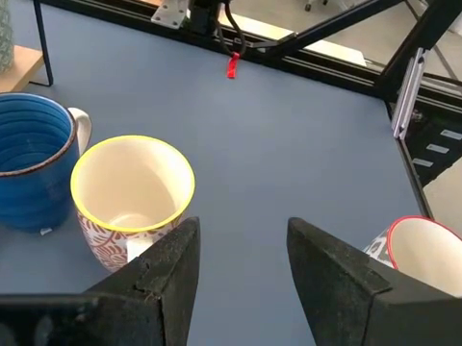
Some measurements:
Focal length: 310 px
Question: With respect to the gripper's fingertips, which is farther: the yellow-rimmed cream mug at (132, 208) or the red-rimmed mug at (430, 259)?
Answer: The red-rimmed mug

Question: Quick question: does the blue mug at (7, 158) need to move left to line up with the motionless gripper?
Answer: No

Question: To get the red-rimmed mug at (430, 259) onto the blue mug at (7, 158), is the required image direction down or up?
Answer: Up

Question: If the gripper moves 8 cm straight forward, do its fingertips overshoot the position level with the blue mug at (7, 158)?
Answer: No

